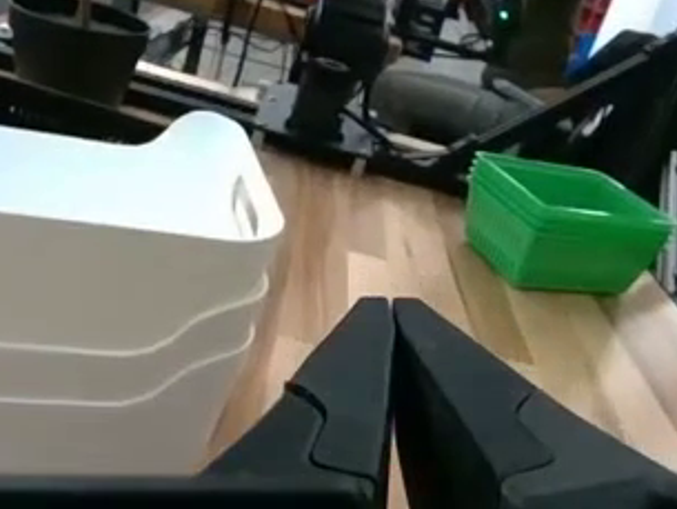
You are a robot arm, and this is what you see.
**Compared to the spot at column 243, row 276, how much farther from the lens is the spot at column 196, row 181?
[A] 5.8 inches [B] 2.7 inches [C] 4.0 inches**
C

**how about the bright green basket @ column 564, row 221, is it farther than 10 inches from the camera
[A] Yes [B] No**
A

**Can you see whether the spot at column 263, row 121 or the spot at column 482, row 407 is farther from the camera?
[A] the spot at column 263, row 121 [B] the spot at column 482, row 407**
A

